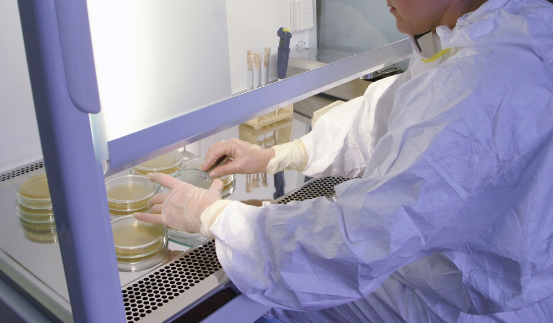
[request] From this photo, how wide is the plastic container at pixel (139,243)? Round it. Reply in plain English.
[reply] The estimated width of the plastic container at pixel (139,243) is 0.08 metres.
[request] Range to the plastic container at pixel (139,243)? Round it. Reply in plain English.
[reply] The z-distance from the camera to the plastic container at pixel (139,243) is 0.81 metres.
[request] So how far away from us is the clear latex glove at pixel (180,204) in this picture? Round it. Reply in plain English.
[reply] The camera depth at the clear latex glove at pixel (180,204) is 0.85 metres.
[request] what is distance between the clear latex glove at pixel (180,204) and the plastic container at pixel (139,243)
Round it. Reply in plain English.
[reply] The vector from the clear latex glove at pixel (180,204) to the plastic container at pixel (139,243) has a length of 0.08 metres.
